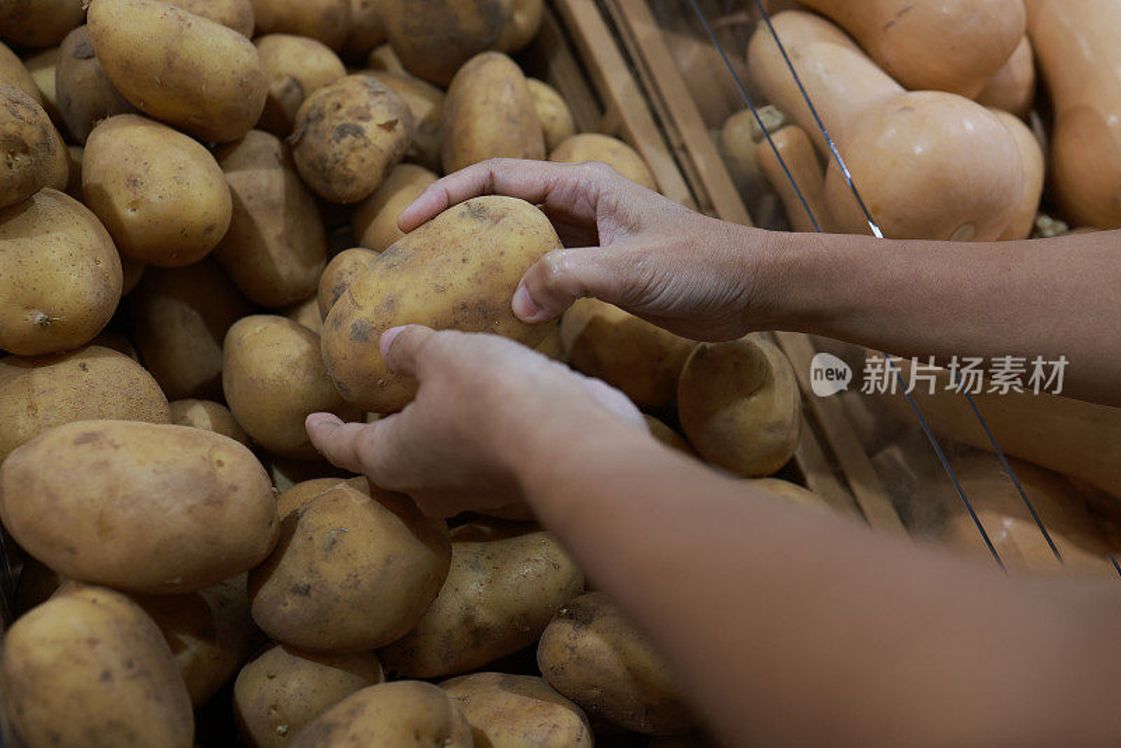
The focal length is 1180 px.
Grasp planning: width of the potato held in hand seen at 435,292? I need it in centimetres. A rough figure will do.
Looks like 7 cm.

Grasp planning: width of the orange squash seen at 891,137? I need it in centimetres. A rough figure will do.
Looks like 10 cm.

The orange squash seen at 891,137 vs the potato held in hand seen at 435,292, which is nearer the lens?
The potato held in hand is closer to the camera.

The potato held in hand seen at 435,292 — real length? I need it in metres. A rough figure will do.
Looks like 0.12 m.

